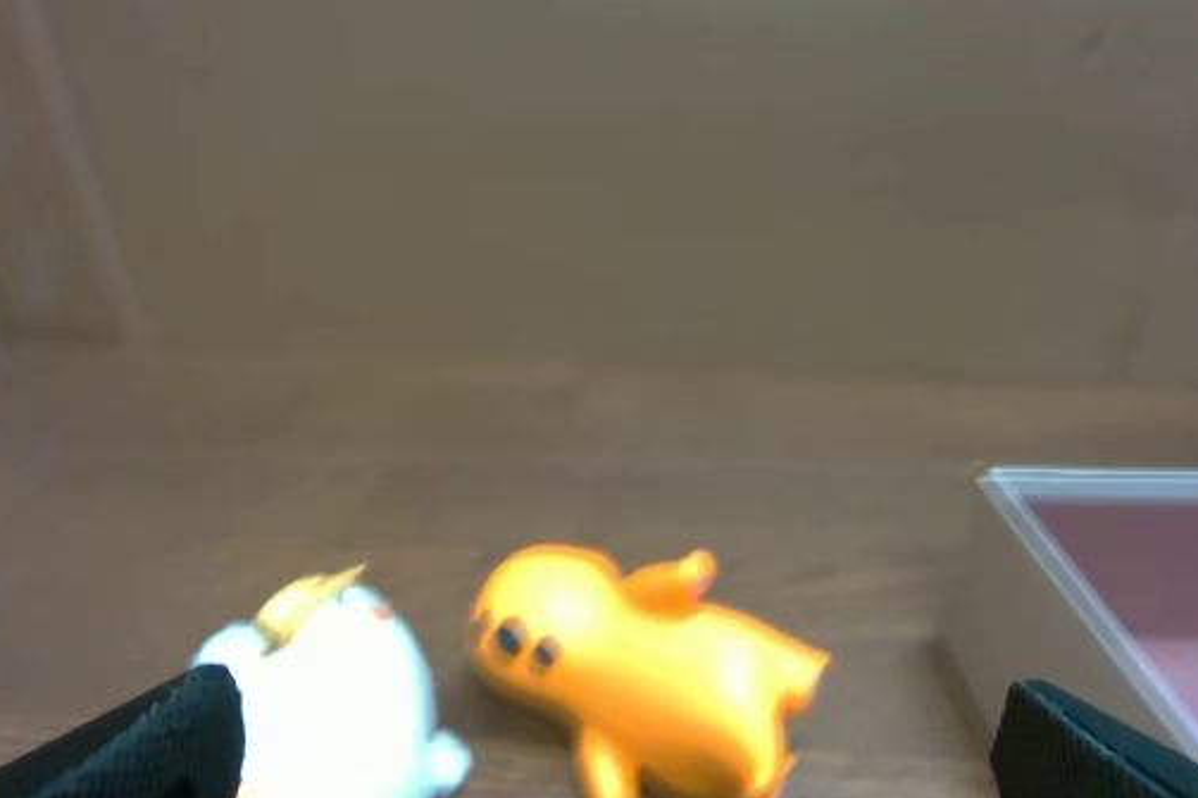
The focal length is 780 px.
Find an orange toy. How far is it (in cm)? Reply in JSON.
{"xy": [677, 682], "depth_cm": 26.4}
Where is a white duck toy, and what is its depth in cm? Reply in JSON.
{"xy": [353, 763], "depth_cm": 22.8}
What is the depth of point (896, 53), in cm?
51.1
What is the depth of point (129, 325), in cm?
63.8
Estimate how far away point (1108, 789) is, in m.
0.074
